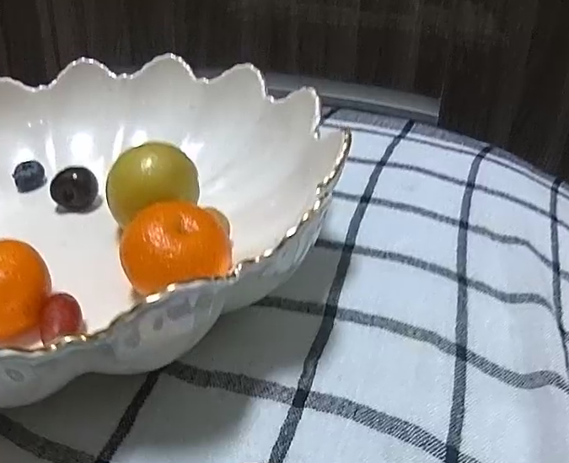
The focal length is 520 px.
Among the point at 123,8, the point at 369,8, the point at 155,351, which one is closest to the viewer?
the point at 155,351

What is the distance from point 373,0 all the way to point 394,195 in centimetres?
41.6

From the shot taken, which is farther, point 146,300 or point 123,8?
point 123,8

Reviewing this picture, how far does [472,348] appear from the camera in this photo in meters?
0.212

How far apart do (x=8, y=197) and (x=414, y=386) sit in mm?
274

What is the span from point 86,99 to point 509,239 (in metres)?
0.291

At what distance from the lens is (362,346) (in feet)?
0.698

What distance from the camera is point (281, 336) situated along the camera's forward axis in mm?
218

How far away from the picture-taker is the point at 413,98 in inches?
26.93

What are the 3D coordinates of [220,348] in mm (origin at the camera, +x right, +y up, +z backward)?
(-27, -49, -211)

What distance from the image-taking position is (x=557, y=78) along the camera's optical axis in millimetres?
599

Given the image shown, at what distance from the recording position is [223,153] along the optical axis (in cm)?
31.7

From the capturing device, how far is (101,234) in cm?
27.0

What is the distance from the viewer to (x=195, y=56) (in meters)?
0.737

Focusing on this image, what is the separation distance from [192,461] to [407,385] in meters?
0.088

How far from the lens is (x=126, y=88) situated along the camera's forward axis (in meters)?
0.348

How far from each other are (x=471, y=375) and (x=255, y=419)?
0.090 metres

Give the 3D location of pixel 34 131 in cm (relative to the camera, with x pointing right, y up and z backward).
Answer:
(-17.1, 7.9, -33.4)

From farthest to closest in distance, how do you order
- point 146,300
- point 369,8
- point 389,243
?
1. point 369,8
2. point 389,243
3. point 146,300

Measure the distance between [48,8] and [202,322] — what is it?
2.590 ft

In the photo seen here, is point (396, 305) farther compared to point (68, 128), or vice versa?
point (68, 128)

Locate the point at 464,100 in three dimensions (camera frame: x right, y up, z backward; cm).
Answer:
(24.0, 18.6, -66.3)

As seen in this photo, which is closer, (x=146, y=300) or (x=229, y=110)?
(x=146, y=300)
